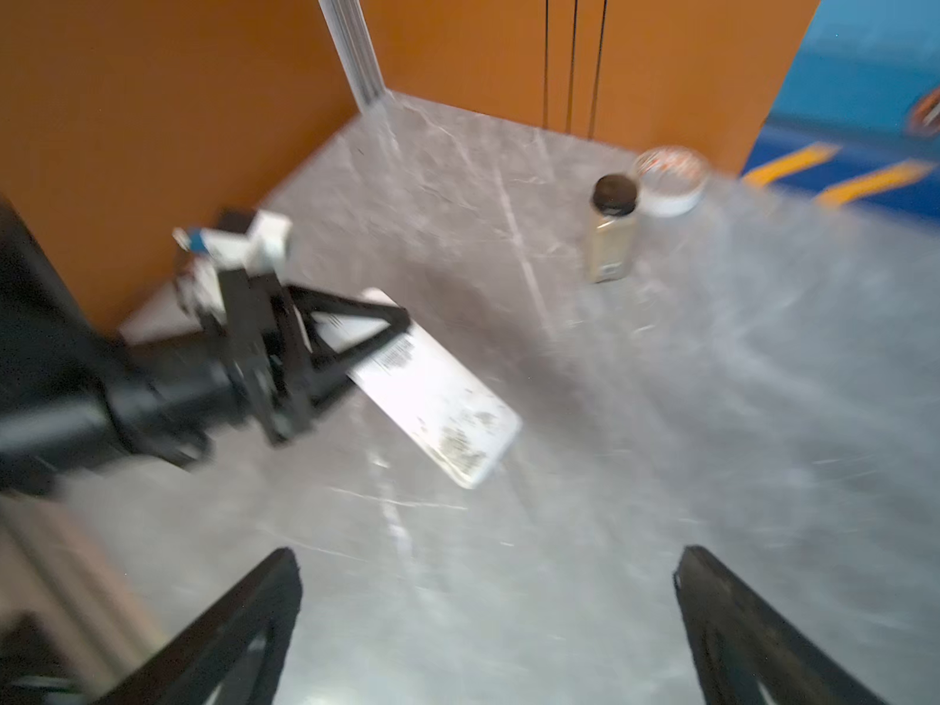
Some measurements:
Q1. Work out how far the gripper fingertips are from the black-lidded jar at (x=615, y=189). Report lengths in centimeters.
A1. 36.8 cm

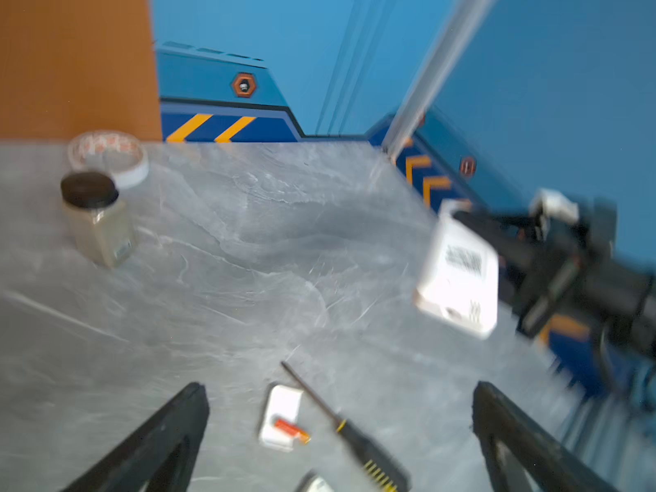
Q2. Work out how far the gripper fingertips are from the orange-red battery. Report lengths in centimeters.
A2. 26.2 cm

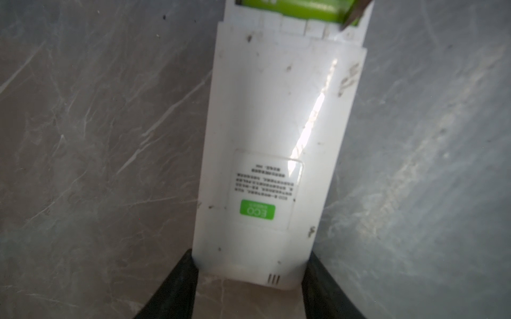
Q3. Work out how far the gripper fingertips are from the yellow-green battery. Report lengths in centimeters.
A3. 10.6 cm

